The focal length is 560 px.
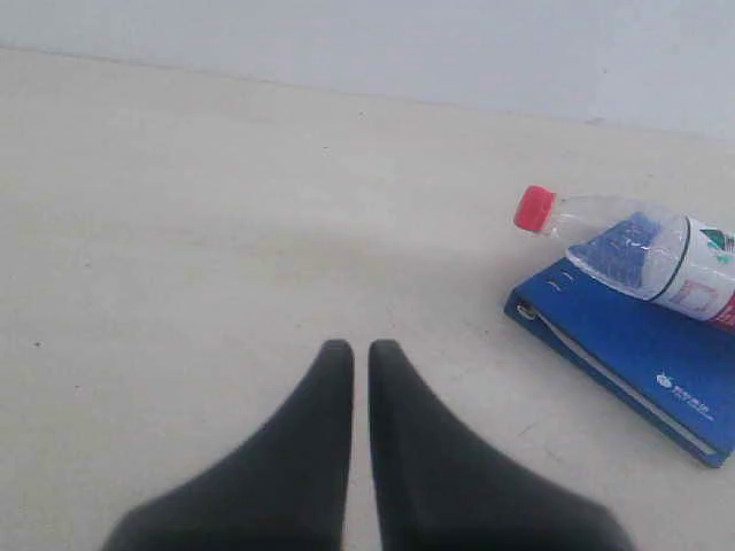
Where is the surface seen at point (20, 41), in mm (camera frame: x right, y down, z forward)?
(-370, -223, 612)

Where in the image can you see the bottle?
[662,256]

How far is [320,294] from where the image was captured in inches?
14.37

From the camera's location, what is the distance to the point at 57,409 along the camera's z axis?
27.5cm

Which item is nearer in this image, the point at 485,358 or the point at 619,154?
the point at 485,358

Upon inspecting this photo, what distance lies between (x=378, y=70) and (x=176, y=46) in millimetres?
221

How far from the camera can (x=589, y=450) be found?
11.81 inches

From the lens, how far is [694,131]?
652mm

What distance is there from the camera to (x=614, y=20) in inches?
22.84

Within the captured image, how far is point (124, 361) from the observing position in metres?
0.303

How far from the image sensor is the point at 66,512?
0.781 ft

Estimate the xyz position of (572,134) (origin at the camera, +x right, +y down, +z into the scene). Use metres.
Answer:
(0.228, -0.127, 0.625)

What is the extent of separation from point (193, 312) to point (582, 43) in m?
0.489

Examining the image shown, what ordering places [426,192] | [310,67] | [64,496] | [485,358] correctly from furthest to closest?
[310,67]
[426,192]
[485,358]
[64,496]

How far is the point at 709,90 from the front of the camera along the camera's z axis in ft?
2.030

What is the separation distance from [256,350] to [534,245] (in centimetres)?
24.0

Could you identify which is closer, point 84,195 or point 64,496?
point 64,496

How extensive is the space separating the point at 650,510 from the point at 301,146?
0.384 m
